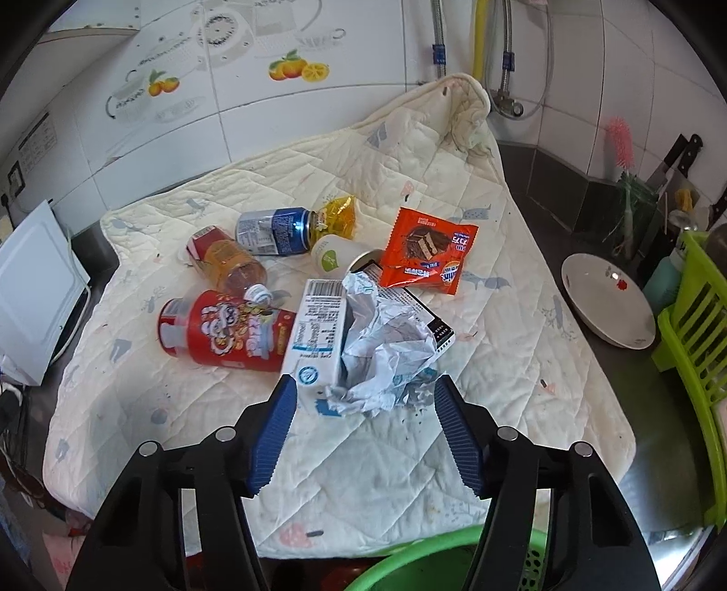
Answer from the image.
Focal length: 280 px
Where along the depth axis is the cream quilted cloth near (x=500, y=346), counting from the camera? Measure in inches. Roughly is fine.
11 inches
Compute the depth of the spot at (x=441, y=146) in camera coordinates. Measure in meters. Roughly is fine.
0.36 meters
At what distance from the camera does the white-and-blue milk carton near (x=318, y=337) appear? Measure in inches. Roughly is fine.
8 inches
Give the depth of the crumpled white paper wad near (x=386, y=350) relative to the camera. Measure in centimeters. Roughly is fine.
22 centimeters
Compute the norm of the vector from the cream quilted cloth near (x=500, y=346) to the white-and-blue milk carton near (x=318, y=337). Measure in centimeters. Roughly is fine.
19 centimeters
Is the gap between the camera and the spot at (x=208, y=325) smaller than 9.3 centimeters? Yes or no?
no
